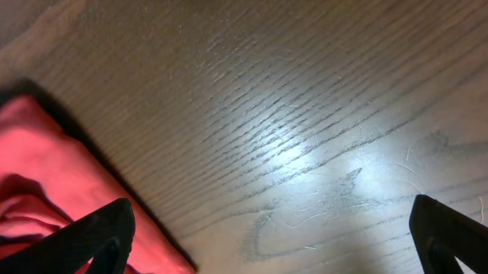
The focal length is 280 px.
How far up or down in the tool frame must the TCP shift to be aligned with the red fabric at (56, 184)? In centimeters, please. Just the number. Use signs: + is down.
6
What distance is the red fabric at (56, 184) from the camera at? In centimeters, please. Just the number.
21
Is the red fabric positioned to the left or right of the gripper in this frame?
left
